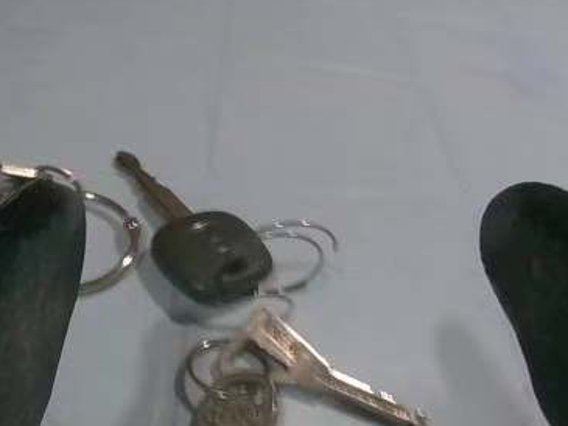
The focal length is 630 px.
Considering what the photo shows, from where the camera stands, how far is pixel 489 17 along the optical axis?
48.8 cm

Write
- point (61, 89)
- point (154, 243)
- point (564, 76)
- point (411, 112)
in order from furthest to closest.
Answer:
1. point (564, 76)
2. point (411, 112)
3. point (61, 89)
4. point (154, 243)

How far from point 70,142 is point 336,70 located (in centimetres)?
16.2

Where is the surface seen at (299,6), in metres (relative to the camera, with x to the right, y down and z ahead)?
(0.010, -0.134, 0.401)

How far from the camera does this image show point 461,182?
0.902ft

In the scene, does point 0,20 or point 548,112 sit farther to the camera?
point 548,112

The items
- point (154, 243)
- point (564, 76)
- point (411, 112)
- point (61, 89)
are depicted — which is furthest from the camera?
point (564, 76)

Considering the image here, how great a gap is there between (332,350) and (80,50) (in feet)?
0.609

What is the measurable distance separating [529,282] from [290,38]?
0.939 feet

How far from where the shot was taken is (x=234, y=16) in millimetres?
361

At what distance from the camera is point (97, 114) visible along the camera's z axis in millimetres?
243

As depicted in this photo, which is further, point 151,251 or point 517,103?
point 517,103

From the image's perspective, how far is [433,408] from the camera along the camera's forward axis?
17.6cm

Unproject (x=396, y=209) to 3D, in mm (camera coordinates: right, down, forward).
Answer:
(43, -2, 245)

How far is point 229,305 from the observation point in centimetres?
18.4

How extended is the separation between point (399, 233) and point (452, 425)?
78 millimetres

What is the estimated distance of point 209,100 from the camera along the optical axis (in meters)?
0.275

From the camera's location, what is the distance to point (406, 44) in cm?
39.5

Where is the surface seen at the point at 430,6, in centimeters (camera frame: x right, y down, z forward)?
(11.0, -15.7, 47.4)

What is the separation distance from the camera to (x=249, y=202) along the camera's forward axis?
22.4 cm

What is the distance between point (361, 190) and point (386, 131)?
5.6 cm

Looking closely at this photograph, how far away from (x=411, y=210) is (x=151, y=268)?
10.8 centimetres

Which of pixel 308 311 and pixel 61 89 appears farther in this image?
pixel 61 89
